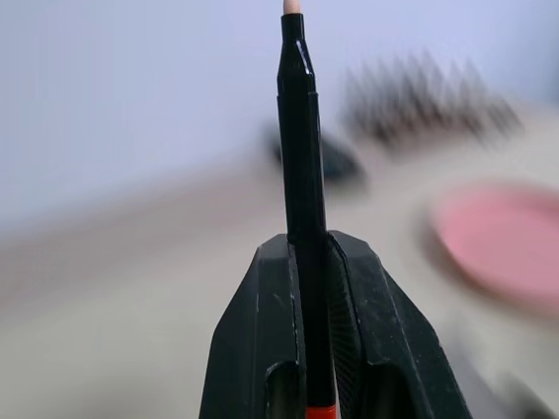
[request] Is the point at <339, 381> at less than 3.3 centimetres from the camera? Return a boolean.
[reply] False
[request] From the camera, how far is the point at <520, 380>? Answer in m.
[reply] Roughly 0.289 metres
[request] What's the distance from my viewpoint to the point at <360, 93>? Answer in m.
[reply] Roughly 0.691 metres
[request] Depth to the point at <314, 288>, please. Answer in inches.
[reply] Roughly 3.8 inches
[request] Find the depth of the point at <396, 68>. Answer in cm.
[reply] Roughly 70.2 centimetres
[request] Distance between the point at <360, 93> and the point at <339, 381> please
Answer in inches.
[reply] Roughly 26.6 inches
